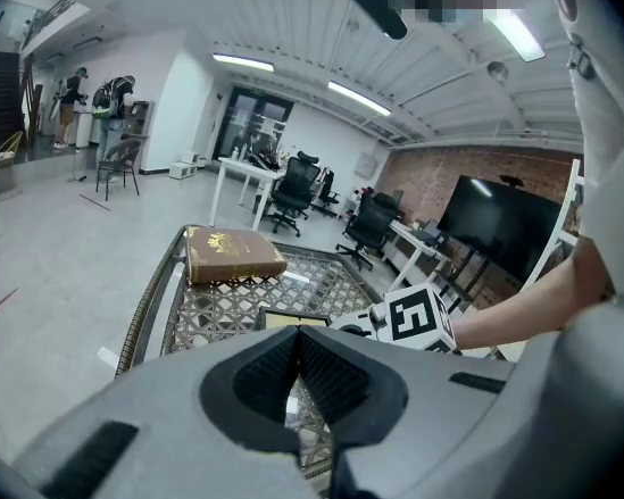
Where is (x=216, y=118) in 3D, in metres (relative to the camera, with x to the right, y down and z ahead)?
(-2.463, -3.476, 3.396)

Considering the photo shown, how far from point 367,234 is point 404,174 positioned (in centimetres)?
228.3

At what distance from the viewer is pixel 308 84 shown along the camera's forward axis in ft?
9.086

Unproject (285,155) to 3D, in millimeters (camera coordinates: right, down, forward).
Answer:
(-519, -1977, 3251)

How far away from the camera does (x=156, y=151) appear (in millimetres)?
2029

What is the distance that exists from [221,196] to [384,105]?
3.468m

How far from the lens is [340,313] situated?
0.422 meters

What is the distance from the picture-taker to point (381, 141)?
13.705ft

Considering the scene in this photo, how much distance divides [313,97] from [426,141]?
111.49 inches

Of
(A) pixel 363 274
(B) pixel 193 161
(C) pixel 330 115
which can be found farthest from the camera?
(C) pixel 330 115

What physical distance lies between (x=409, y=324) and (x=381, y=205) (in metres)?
2.642

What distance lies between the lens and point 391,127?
3.280 metres

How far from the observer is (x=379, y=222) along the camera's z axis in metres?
2.474

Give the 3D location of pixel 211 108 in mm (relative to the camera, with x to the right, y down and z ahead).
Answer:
(-2358, -3436, 2968)

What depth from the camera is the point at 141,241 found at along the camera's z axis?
39.71 inches

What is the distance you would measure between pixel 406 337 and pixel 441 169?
11.463ft

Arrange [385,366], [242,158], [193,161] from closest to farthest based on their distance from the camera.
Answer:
1. [385,366]
2. [242,158]
3. [193,161]

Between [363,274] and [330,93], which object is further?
[330,93]

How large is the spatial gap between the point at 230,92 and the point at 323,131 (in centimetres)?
284.4

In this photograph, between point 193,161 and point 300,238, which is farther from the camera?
point 193,161

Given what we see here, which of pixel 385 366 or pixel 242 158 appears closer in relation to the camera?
pixel 385 366

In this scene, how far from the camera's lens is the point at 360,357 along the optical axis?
7.4 centimetres

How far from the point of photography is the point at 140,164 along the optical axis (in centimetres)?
190.1
